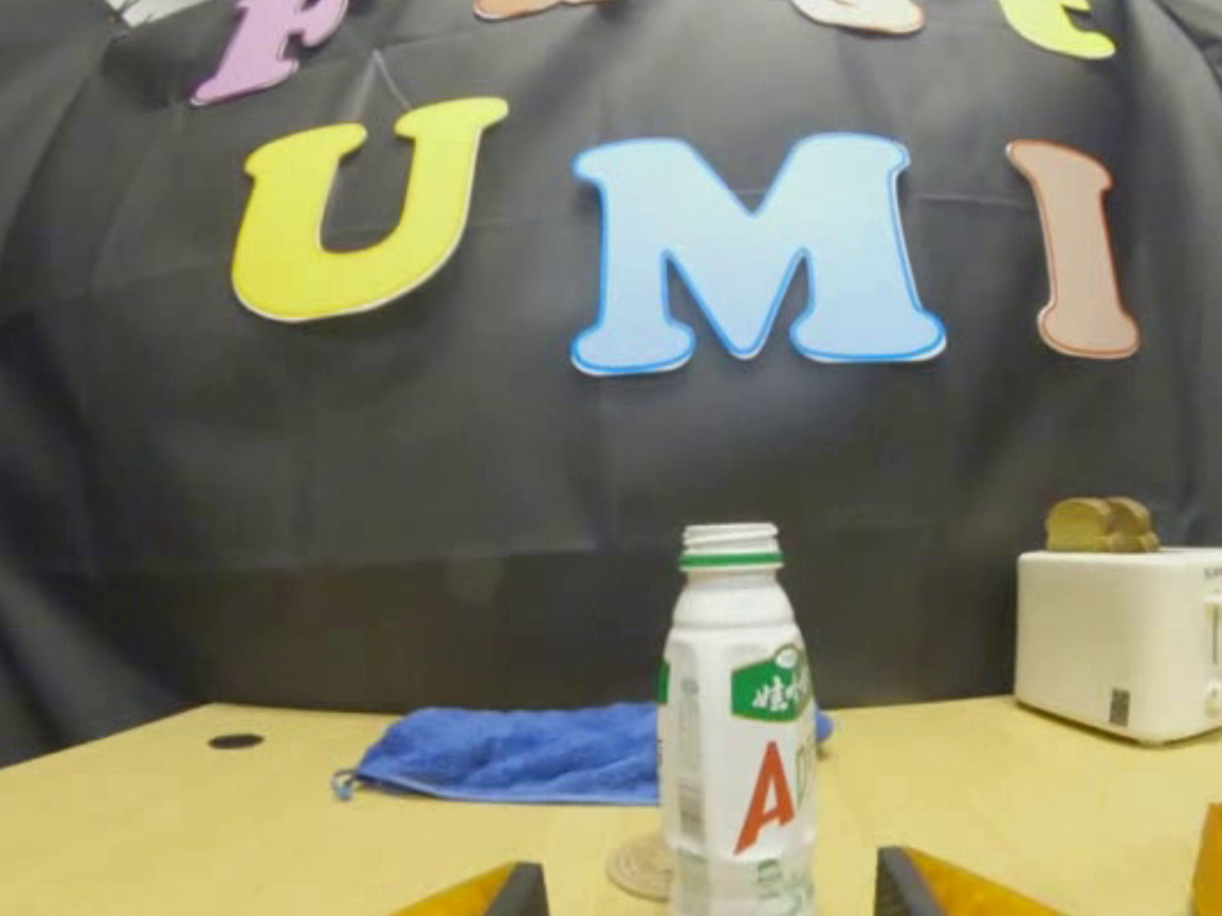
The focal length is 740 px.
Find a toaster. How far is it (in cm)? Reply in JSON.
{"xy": [1134, 620], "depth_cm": 51.4}
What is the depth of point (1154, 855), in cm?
32.2
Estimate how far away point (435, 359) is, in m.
0.67
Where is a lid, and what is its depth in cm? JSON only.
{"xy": [718, 544], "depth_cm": 26.9}
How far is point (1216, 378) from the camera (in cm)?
72.8
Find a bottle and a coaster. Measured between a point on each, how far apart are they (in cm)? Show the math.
Bottle: pixel (738, 677), depth: about 26.0 cm
Coaster: pixel (636, 860), depth: about 38.1 cm
Offset in the image plane: about 15.5 cm
Depth offset = 38.1 - 26.0 = 12.1 cm
Distance = sqrt(offset in the image plane^2 + depth offset^2) = sqrt(15.5^2 + 12.1^2) = 19.7 cm
